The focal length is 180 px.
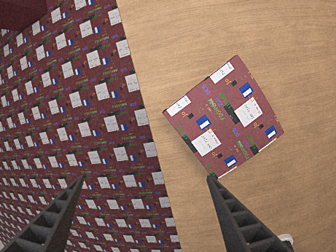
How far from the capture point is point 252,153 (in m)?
0.34

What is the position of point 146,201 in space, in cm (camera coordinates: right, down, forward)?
(-14.6, 56.9, 128.9)

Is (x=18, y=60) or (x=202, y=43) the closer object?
(x=202, y=43)

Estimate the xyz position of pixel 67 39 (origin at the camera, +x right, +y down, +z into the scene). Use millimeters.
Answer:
(-660, -581, 1005)

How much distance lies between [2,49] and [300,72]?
1.98 meters

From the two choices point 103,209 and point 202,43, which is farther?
point 103,209

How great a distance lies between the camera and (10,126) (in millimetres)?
1276

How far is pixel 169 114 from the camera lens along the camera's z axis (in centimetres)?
33.2

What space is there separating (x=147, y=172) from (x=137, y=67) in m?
0.98

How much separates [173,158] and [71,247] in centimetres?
223.7

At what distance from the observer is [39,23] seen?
980 millimetres

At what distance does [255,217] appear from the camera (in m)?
0.08

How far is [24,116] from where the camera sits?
3.989 ft

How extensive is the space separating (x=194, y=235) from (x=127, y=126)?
2.693 ft

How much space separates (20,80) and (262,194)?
168.9 cm

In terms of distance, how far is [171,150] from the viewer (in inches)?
14.78

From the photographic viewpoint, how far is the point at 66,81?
3.575ft

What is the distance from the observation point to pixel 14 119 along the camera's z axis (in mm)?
1245

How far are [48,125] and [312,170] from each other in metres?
1.54

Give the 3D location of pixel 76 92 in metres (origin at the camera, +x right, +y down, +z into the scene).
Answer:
(-0.608, -0.225, 1.105)
